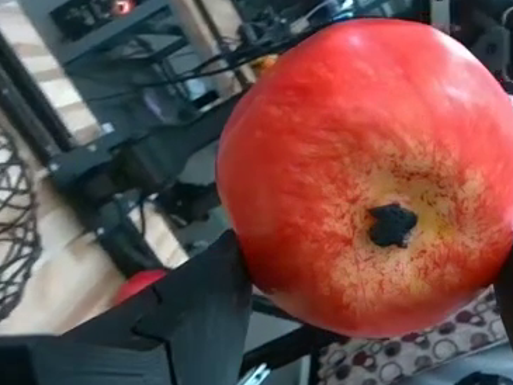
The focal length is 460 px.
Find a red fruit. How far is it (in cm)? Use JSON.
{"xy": [371, 153], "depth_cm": 8.4}
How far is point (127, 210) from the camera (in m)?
0.71
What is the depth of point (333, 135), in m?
0.08
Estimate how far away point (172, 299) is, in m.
0.07
